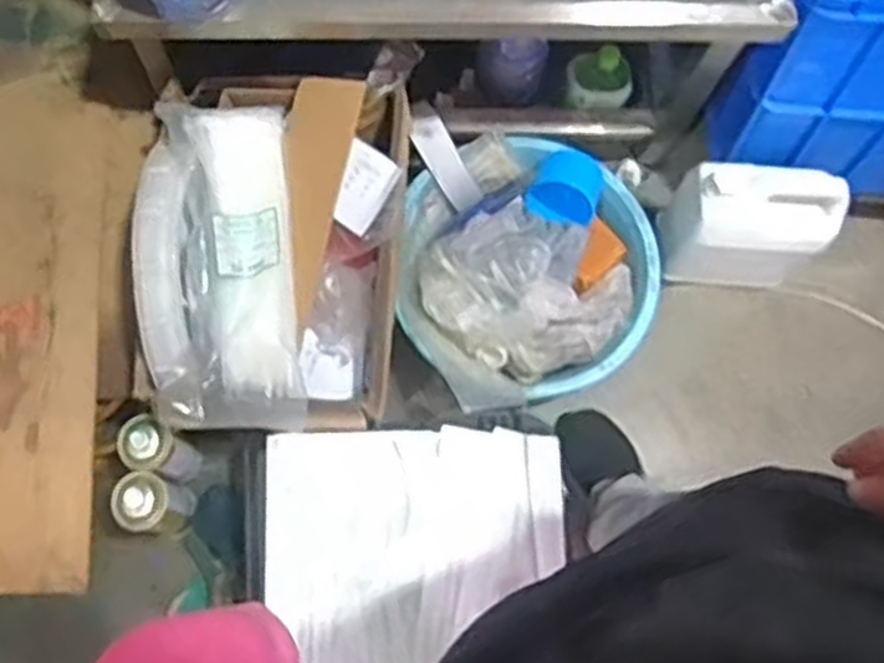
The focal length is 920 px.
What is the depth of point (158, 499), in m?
1.14
